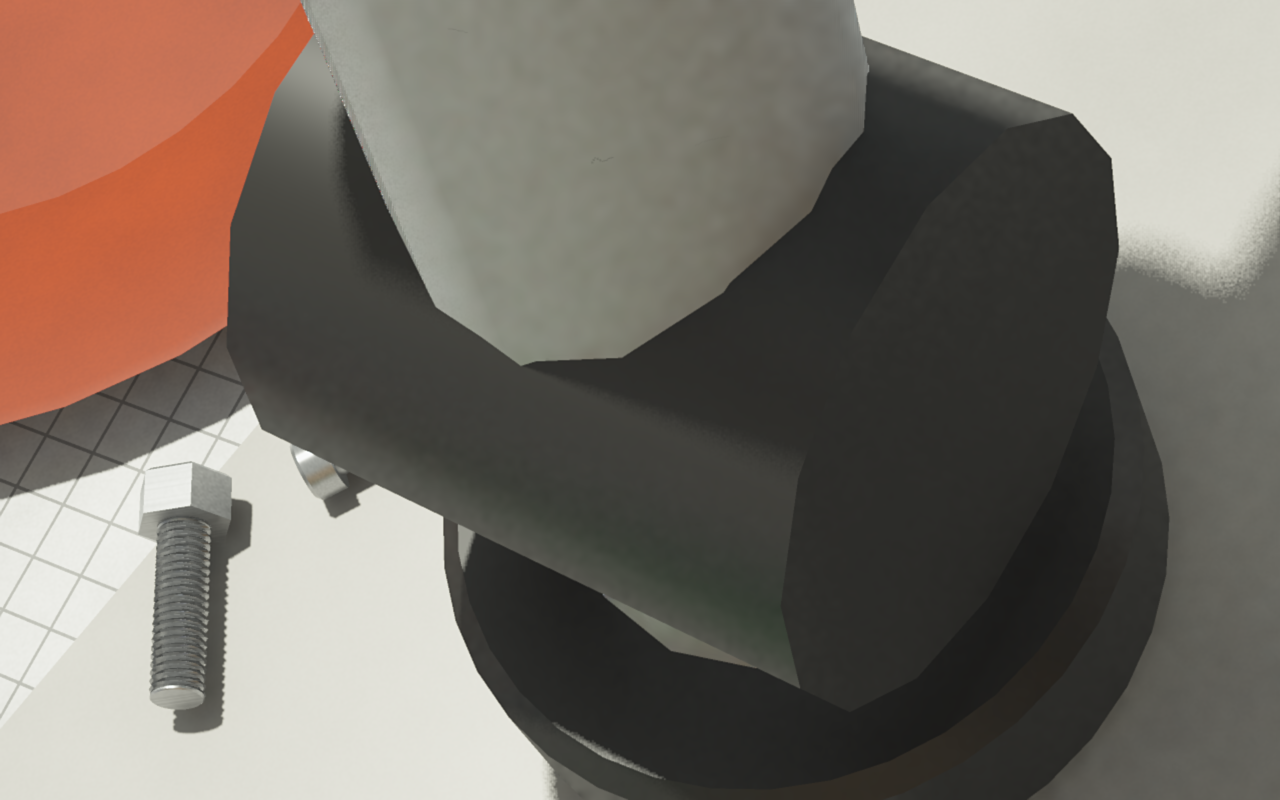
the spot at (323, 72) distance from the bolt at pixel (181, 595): 14.8 cm
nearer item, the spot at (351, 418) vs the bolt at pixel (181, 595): the spot at (351, 418)
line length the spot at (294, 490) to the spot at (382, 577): 2.7 cm
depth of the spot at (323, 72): 46.8 cm
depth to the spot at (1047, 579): 51.4 cm
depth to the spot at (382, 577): 59.0 cm
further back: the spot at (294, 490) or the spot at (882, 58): the spot at (294, 490)
